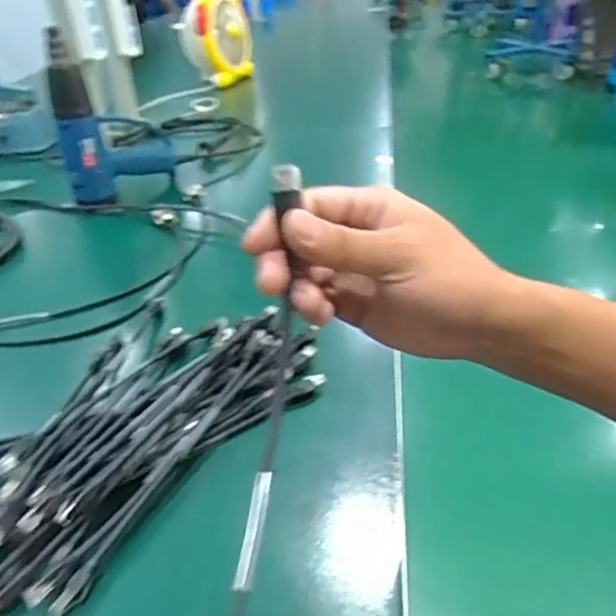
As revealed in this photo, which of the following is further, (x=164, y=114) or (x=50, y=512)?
(x=164, y=114)

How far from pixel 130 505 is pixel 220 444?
0.094 metres

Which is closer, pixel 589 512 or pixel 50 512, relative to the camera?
pixel 50 512

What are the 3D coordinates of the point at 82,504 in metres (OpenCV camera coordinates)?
(-0.164, 0.143, 0.444)

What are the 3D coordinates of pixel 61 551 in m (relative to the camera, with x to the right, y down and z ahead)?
(-0.170, 0.169, 0.422)

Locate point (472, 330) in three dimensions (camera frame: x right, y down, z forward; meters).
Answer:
(0.088, 0.012, 0.326)

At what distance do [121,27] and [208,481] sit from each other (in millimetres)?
1251

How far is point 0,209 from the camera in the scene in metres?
1.065

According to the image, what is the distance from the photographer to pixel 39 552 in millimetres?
421

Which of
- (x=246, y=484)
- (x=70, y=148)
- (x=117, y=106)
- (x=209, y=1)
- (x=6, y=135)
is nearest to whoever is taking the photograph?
(x=246, y=484)

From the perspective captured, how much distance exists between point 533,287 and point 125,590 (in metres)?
0.328

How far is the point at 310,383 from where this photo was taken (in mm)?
566

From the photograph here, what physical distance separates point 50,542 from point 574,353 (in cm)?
36.7

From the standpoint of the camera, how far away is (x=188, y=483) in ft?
1.637

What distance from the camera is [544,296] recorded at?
0.344 m

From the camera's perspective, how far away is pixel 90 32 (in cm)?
119.7

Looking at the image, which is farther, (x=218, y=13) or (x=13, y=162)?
(x=218, y=13)

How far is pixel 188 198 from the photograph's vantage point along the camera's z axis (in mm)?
1019

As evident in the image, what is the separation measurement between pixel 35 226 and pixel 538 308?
0.934m

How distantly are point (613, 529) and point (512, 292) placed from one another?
108.7 cm

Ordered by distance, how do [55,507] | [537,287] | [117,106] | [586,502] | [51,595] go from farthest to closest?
[117,106], [586,502], [55,507], [51,595], [537,287]

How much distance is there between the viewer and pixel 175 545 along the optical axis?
45.1 cm

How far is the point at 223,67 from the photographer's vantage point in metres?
1.766
